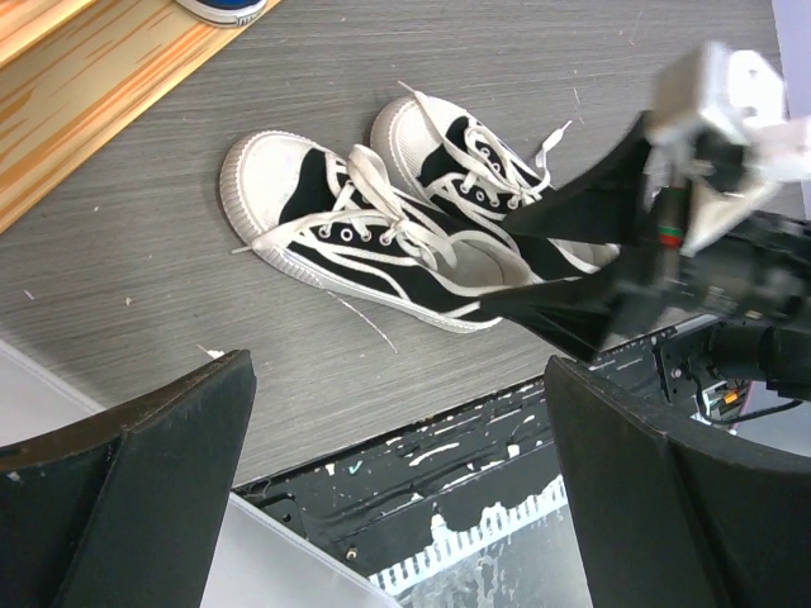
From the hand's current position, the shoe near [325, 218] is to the left.
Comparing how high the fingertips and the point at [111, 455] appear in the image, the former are higher.
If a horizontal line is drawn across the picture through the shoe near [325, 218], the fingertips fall below it.
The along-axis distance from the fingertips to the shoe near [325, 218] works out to 7.3 inches.
